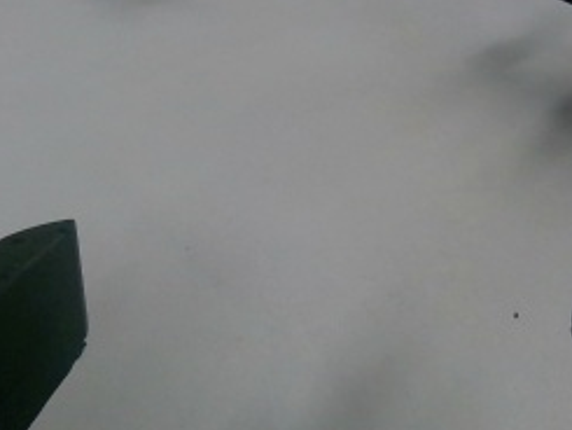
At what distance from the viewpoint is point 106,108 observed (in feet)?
0.742

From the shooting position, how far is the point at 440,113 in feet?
0.961

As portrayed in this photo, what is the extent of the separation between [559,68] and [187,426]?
37.4cm

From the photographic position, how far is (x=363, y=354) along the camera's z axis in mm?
171

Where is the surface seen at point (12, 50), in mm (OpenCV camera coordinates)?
(-131, -79, 239)

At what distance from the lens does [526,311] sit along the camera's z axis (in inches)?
7.94

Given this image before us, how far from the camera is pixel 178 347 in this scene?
6.19 inches

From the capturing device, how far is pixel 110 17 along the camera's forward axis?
28.1cm

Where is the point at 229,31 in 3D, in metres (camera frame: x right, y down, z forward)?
(-0.034, -0.110, 0.302)

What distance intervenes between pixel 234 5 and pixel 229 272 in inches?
8.39

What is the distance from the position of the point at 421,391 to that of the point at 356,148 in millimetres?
124

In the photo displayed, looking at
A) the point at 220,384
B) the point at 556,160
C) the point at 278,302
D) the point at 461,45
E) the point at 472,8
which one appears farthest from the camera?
the point at 472,8

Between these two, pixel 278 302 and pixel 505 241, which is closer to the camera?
pixel 278 302

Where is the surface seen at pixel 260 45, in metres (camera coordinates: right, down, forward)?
(-0.015, -0.101, 0.299)

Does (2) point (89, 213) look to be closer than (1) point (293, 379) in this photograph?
No

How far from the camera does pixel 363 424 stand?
0.506ft

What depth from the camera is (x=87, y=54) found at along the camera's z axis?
0.252 meters

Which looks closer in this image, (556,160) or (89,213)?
(89,213)

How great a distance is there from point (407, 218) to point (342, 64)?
0.126m

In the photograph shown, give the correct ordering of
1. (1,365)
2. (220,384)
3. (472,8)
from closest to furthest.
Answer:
(1,365) < (220,384) < (472,8)

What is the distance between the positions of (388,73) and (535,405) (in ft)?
0.680

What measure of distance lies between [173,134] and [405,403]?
0.145 meters

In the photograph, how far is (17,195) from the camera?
18.2 centimetres
